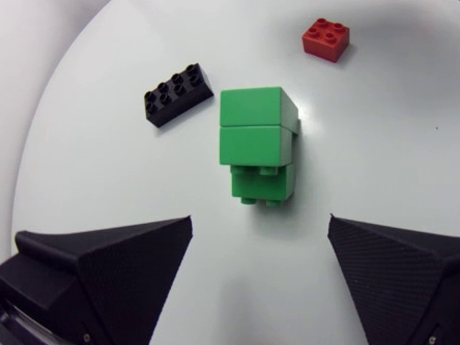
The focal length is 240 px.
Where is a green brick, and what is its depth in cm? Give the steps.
Pixel: (254, 107)
Edge pixels: (258, 125), (262, 88)
Size in pixels = √((262 - 258)² + (125 - 88)²) = 37 px
Real size ≈ 1.8 cm
Distance = focal length · real size / size in pixels = 240 · 1.8 / 37 = 11.7 cm
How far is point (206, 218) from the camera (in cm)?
16.4
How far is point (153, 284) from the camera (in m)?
0.070
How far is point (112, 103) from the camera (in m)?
0.252
